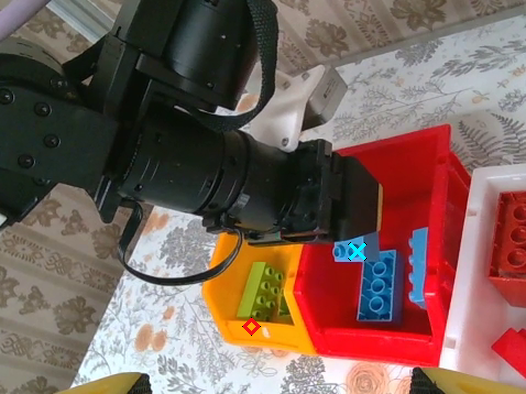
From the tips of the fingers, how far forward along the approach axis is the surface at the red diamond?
Approximately 0.269 m.
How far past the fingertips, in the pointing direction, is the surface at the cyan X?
Approximately 0.222 m.
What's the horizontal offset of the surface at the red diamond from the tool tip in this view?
0.023 m left.
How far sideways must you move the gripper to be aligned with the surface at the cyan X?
0.063 m right.
